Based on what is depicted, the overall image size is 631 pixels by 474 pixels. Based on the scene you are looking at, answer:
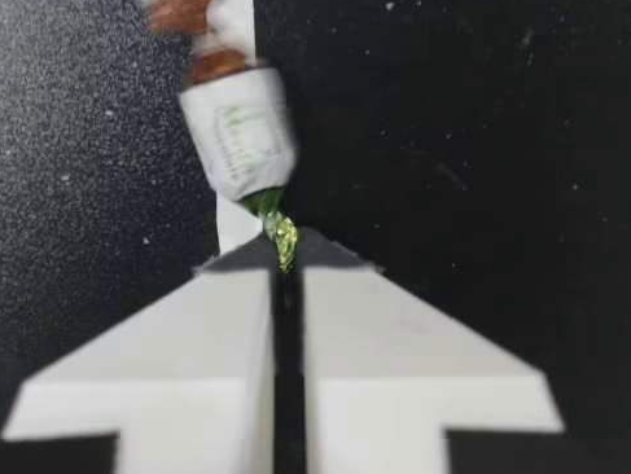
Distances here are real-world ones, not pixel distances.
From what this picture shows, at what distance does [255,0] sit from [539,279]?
0.245 feet

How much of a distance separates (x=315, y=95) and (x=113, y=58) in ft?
0.120

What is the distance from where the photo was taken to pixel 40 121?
14.9cm

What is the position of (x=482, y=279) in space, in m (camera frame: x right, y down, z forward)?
(0.032, 0.008, 0.160)

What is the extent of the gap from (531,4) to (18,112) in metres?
0.094

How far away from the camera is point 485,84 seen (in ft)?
0.498

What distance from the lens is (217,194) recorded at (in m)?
0.153

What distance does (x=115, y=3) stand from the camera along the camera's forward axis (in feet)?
0.474

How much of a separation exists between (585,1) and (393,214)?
51mm

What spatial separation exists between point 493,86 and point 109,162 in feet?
0.234

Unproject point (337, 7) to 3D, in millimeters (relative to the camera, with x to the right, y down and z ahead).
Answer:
(4, -40, 147)

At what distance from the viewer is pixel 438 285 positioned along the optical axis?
16.0 cm

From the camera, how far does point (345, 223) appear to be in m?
0.156

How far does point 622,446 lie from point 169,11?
0.123 m

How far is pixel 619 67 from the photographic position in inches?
6.09

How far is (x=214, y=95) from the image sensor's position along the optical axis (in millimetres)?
135

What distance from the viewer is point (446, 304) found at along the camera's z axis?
161 millimetres

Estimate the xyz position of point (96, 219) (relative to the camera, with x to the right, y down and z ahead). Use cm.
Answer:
(-4.1, -0.3, 15.3)
